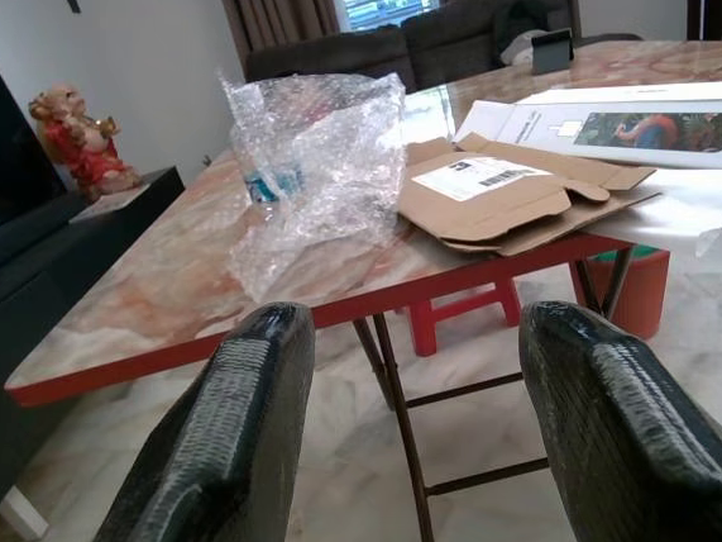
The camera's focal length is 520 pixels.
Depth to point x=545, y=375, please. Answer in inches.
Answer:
3 in
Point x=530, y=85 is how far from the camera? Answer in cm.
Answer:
84 cm
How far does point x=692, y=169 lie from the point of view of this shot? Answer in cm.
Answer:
38 cm
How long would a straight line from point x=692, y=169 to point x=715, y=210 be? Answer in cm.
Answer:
8 cm
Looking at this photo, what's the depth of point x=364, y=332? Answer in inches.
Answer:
33 in
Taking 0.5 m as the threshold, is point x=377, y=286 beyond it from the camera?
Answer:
Nope
